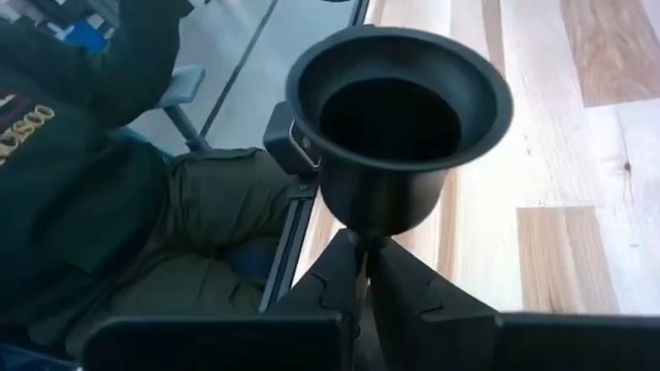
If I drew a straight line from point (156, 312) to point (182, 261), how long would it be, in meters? 0.091 meters.
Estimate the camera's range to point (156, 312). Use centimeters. 51.1 centimeters.
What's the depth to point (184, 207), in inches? 24.1 inches.
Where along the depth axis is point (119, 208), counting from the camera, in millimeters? 512 millimeters.
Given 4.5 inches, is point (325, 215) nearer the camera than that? No.
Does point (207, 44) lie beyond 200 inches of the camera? No.
